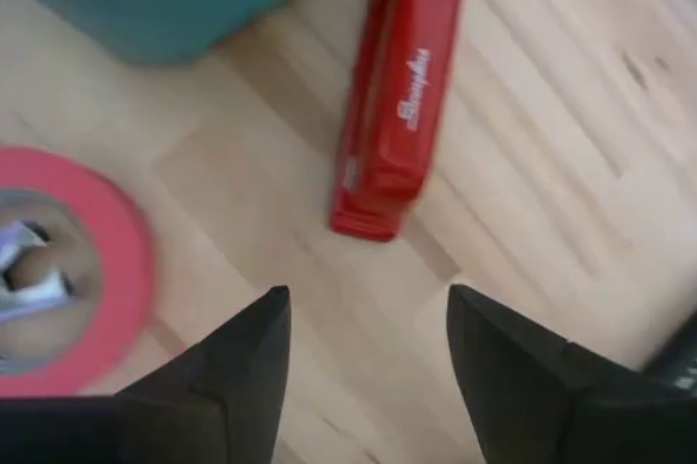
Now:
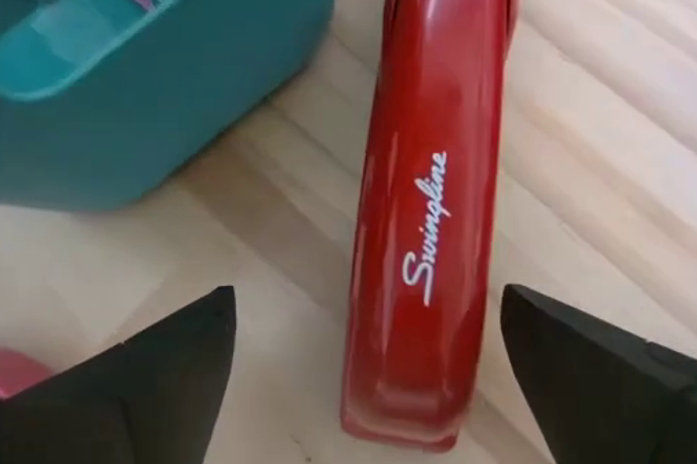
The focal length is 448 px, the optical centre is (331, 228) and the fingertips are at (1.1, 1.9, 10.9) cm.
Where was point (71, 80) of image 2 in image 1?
out of view
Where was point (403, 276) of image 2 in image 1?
[397, 113]
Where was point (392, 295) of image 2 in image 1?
[390, 122]
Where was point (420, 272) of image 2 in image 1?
[407, 112]
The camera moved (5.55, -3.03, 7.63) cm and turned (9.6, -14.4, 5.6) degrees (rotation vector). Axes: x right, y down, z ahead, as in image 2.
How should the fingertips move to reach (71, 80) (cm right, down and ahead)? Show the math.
In image 1: out of view, so can't triangulate
Depth ≈ 10.1 cm
Right of the camera = (x - centre x) · depth / focal length = (71 - 331) · 10.1 / 448 = -5.9 cm
Down from the camera = (y - centre y) · depth / focal length = (80 - 228) · 10.1 / 448 = -3.3 cm
Offset = (right, down, depth) - fingertips = (-5.9, -3.3, 10.1) - (1.1, 1.9, 10.9) = (-7.0, -5.2, -0.8) cm
Between the fingers? no
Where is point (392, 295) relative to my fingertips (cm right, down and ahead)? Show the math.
In image 1: (390, 122)
Lens distortion: small
Without the rotation = (390, 122) rotated by (-9.6, 14.4, -5.6) degrees = (500, 184)
Shift in y = 184 - 295 = -111 px
Pixels from centre = 184 - 228 = -44 px
Depth = (focal length · move down - pixels from centre · move ahead) / shift = (448 · (-3.03) - (-44) · 7.63) / (-111) = (-1357.44 - (-335.72)) / (-111) = -1021.72 / (-111) = 9.2 cm
Right of the camera = (x - centre x) · depth / focal length = (392 - 331) · 9.2 / 448 = 1.3 cm
Down from the camera = (y - centre y) · depth / focal length = (295 - 228) · 9.2 / 448 = 1.4 cm
Offset = (right, down, depth) - fingertips = (1.3, 1.4, 9.2) - (1.1, 1.9, 10.9) = (0.2, -0.5, -1.7) cm
Between the fingers? maybe
